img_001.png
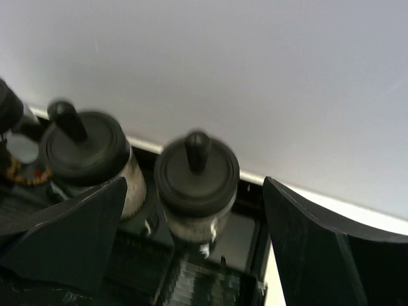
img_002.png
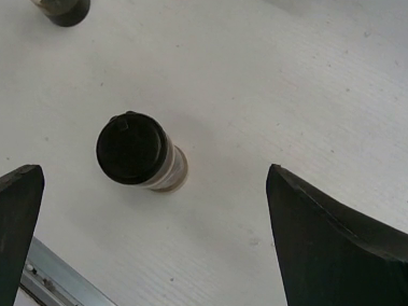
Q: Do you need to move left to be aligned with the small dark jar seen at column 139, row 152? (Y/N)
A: Y
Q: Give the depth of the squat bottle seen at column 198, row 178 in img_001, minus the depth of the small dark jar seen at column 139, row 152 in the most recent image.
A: -6.0 cm
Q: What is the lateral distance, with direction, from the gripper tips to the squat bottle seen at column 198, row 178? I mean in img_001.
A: 0.2 cm to the right
